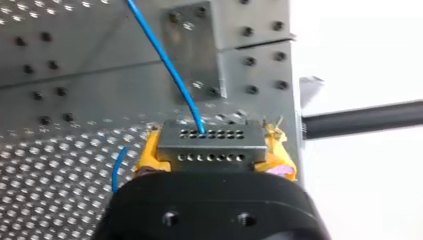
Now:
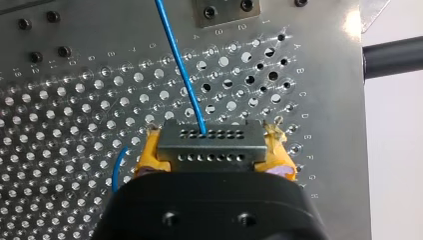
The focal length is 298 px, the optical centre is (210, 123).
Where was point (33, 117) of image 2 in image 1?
[38, 165]
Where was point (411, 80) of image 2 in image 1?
[341, 143]
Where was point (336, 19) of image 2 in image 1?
[280, 103]
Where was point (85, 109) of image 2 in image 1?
[84, 161]
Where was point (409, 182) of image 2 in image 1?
[343, 220]
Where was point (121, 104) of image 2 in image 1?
[114, 158]
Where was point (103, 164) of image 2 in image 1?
[97, 205]
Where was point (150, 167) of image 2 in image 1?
on the gripper
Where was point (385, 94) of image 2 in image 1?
[322, 153]
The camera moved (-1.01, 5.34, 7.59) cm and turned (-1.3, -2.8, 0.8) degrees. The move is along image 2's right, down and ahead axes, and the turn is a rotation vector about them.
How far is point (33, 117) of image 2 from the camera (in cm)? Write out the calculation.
Same point in image 1: (38, 165)
Lens distortion: small
Without the rotation = (38, 165) rotated by (1.3, 2.8, -0.8) degrees = (58, 159)
Shift in y = 159 - 117 = 42 px
Pixels from centre = 159 - 123 = 36 px
Depth = (focal length * move down - pixels from centre * move ahead) / shift = (298 * 5.34 - 36 * 7.59) / 42 = (1591.32 - 273.24) / 42 = 1318.08 / 42 = 31.4 cm
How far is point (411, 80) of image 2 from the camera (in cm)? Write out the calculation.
Same point in image 1: (341, 143)
Lens distortion: small
Without the rotation = (341, 143) rotated by (1.3, 2.8, -0.8) degrees = (359, 135)
Shift in y = 135 - 80 = 55 px
Pixels from centre = 135 - 123 = 12 px
Depth = (focal length * move down - pixels from centre * move ahead) / shift = (298 * 5.34 - 12 * 7.59) / 55 = (1591.32 - 91.08) / 55 = 1500.24 / 55 = 27.3 cm
